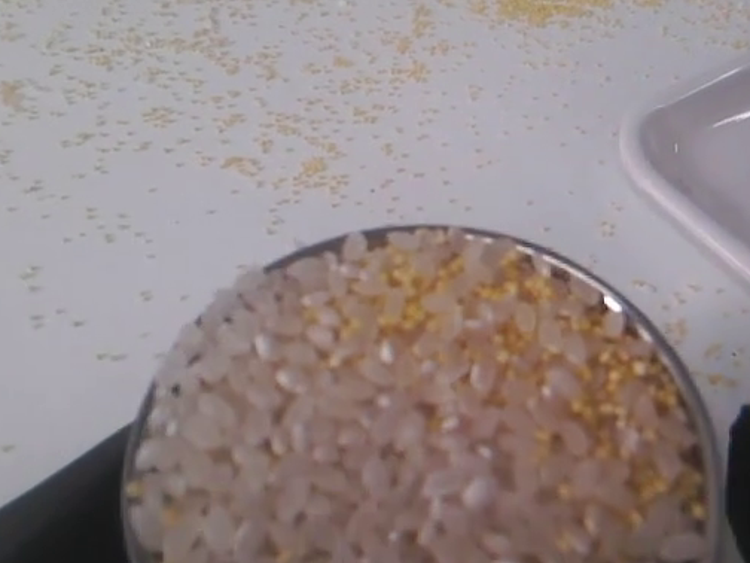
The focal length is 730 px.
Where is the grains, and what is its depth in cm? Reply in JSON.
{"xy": [421, 447], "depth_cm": 8.3}
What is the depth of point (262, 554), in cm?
7.8
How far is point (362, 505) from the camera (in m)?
0.079
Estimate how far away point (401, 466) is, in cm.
8.2
